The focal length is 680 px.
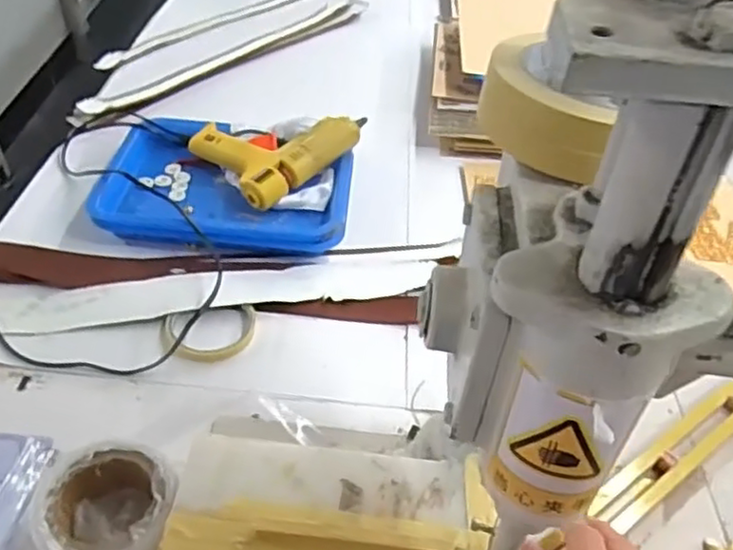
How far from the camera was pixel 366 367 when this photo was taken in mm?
665

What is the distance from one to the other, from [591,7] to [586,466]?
0.615ft

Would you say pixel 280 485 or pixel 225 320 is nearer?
pixel 280 485

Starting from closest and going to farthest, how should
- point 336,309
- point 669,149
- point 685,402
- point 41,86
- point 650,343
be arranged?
1. point 669,149
2. point 650,343
3. point 685,402
4. point 336,309
5. point 41,86

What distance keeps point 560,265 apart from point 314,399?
0.387m

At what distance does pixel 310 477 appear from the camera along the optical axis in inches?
19.35

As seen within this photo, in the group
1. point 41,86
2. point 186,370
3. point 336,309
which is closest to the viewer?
point 186,370

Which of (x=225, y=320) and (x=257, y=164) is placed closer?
(x=225, y=320)

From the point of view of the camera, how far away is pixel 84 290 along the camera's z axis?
67.8cm

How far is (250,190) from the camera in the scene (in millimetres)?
760

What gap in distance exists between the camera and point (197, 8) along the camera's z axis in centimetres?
119.2

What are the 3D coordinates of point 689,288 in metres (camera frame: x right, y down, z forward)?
(0.121, 0.005, 0.264)

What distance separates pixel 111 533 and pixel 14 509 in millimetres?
87

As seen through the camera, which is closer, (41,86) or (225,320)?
(225,320)

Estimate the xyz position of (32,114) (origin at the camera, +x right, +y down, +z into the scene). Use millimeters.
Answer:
(-988, -474, 1960)

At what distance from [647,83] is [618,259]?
6.7cm

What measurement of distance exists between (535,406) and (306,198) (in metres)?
0.525

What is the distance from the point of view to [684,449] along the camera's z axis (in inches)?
20.57

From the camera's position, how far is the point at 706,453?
52.7cm

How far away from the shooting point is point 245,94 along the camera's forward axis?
1016 mm

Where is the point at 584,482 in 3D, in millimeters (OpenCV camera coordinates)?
(96, 91, 309)

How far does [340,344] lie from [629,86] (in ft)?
1.638

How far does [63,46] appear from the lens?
2.136 metres
